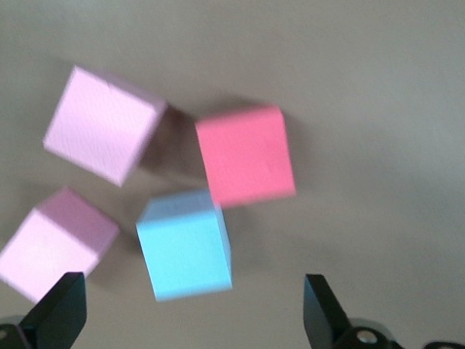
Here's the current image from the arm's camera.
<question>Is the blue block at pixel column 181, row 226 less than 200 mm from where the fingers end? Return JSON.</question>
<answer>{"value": true}</answer>
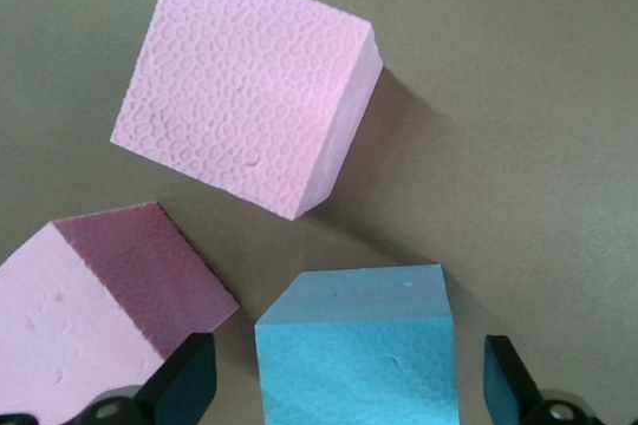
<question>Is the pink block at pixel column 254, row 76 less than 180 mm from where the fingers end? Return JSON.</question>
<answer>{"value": true}</answer>
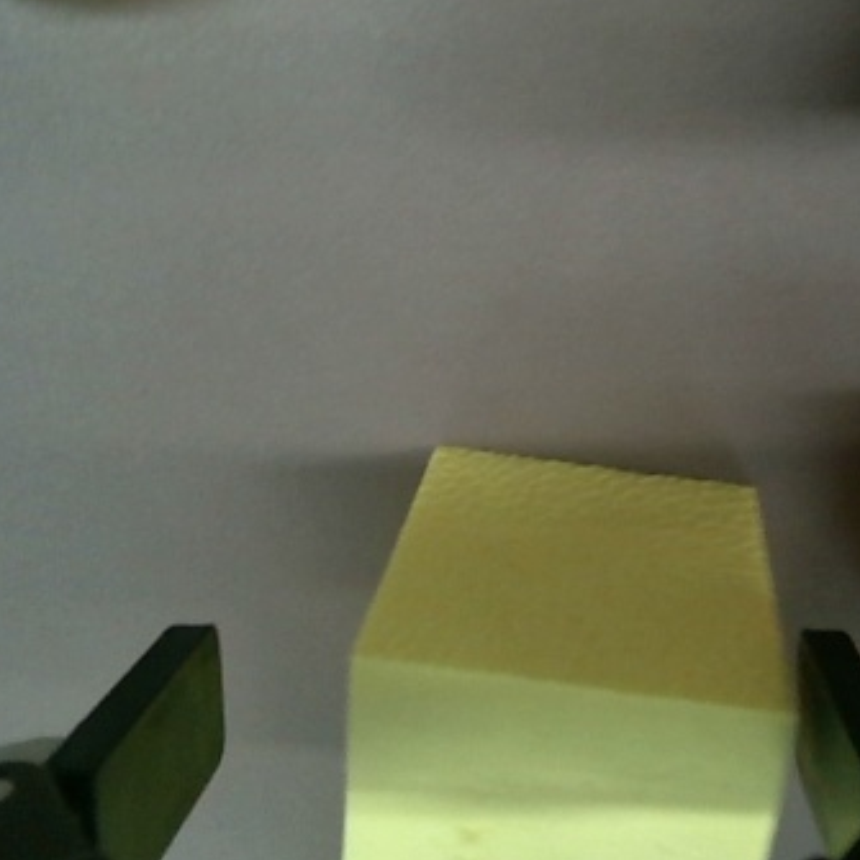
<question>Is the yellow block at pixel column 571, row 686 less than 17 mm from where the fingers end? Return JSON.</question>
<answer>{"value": false}</answer>
